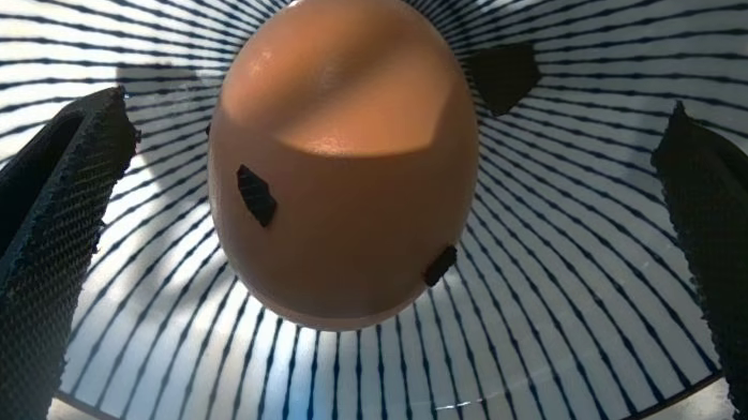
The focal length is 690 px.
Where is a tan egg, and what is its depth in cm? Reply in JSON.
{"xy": [342, 155], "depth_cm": 9.8}
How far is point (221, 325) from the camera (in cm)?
16.2
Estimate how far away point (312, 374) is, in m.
0.16
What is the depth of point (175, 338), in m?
0.16
